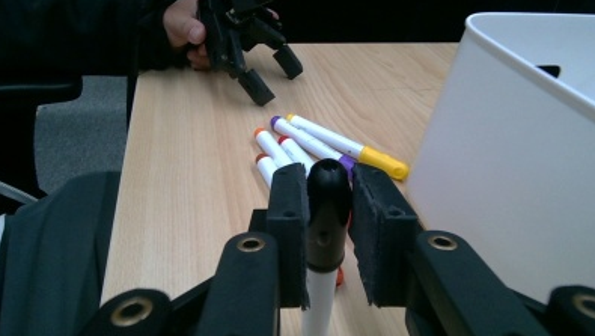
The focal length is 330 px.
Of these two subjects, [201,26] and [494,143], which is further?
[201,26]

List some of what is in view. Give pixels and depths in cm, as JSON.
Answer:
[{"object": "black-capped marker", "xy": [324, 235], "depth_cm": 10.3}]

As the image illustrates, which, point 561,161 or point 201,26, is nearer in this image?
point 561,161

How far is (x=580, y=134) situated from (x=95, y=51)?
1.433 ft

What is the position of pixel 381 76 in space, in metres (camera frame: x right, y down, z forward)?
(0.119, -0.130, 0.461)

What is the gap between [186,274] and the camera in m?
0.21

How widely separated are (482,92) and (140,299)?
7.55 inches

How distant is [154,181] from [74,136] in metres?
1.21

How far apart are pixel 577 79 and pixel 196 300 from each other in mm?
337

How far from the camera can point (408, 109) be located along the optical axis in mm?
401

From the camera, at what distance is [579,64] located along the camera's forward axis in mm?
257

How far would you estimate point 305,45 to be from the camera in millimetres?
515

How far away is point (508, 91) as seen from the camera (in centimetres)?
16.3

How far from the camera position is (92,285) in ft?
0.91

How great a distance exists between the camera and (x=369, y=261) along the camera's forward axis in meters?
0.08

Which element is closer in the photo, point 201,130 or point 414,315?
point 414,315

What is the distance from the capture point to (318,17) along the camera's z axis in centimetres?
111.1

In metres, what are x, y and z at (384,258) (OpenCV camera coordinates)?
(0.020, 0.021, 0.074)
